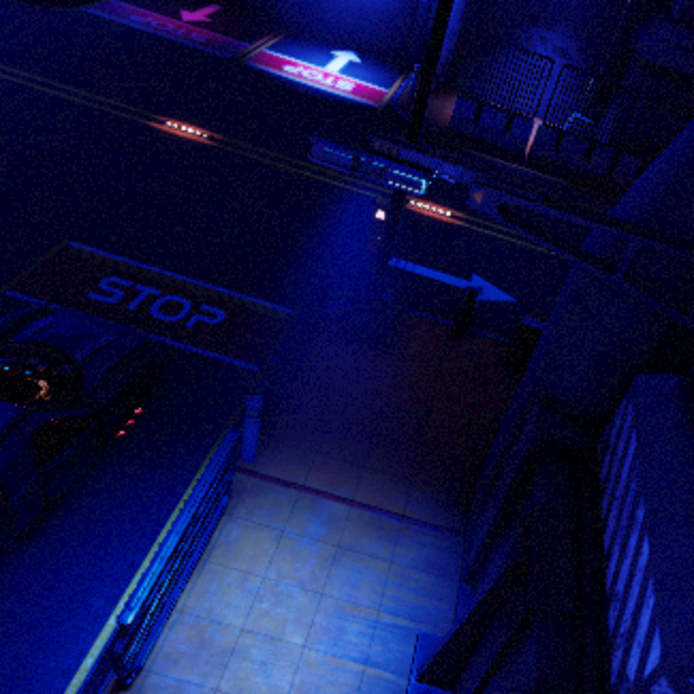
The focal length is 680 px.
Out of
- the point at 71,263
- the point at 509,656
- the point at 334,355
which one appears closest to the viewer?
the point at 509,656

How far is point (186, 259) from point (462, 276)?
567 cm

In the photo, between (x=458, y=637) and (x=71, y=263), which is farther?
(x=71, y=263)

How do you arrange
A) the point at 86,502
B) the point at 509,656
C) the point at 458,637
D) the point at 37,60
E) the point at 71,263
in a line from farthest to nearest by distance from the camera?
the point at 37,60 → the point at 71,263 → the point at 86,502 → the point at 458,637 → the point at 509,656

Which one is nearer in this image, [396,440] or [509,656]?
[509,656]

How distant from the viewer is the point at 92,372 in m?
8.84

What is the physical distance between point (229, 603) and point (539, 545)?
381 cm

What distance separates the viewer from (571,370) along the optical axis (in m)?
6.86

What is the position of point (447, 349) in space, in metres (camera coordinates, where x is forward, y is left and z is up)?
(12.37, -1.90, -0.07)

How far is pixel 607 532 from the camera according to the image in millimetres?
5562

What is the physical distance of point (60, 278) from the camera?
40.4 feet

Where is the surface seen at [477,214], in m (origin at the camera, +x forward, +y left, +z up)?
(17.52, -3.45, 3.37)

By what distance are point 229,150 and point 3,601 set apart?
12313 millimetres

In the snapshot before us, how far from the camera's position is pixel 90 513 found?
8.73 meters

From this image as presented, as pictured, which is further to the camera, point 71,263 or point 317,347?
point 71,263

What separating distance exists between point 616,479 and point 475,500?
11.6 ft

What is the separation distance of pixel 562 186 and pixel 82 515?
16.6 metres

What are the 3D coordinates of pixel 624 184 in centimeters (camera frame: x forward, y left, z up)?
(2061, -873, 503)

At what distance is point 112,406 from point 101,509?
4.17 ft

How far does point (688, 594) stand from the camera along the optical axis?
13.2ft

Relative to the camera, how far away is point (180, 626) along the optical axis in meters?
7.52

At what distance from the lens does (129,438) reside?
32.0ft

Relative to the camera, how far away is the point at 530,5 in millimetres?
22539
